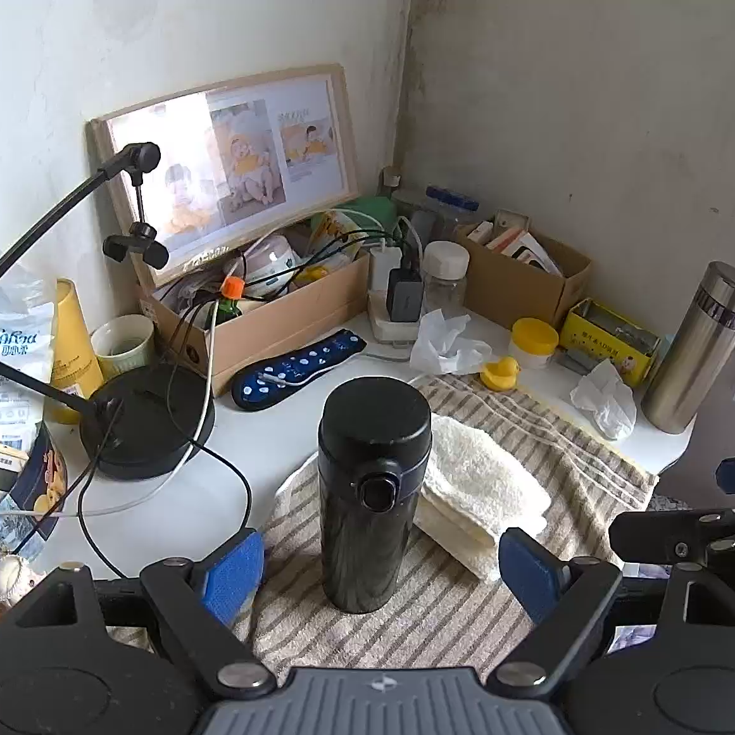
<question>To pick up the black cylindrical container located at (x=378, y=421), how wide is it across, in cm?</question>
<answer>Approx. 5.5 cm</answer>
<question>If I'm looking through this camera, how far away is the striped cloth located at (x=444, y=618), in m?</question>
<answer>Approx. 0.374 m</answer>
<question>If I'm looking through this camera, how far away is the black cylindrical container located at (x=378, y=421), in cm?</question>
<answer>Approx. 23.7 cm</answer>
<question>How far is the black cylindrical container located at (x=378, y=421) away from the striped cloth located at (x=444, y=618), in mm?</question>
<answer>Approx. 221 mm</answer>
